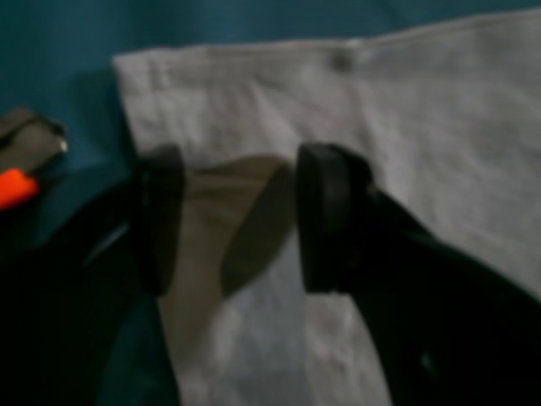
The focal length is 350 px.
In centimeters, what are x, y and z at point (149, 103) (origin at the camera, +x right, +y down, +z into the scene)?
(-4.1, -3.4, 11.5)

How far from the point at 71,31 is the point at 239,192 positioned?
8.0 centimetres

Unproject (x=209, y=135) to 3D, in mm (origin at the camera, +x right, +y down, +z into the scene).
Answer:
(-21, -23, 119)

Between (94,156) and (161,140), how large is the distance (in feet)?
0.080

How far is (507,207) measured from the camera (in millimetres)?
134

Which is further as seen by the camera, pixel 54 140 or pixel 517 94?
pixel 517 94

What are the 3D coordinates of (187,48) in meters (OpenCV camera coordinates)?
(-0.028, -0.052, 0.116)

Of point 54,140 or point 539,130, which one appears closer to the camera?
point 54,140

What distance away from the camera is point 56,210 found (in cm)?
11.7

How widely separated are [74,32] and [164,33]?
0.101ft

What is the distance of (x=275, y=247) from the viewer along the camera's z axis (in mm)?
124

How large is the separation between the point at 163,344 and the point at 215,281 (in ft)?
0.098

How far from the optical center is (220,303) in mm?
124

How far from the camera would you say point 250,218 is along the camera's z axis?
123 millimetres

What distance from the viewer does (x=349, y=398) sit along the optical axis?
0.428ft

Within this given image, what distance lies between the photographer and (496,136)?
132mm

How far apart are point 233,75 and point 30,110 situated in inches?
2.75

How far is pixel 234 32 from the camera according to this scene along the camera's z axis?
0.396 ft

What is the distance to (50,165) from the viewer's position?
0.379ft

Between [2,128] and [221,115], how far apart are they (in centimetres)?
7.1
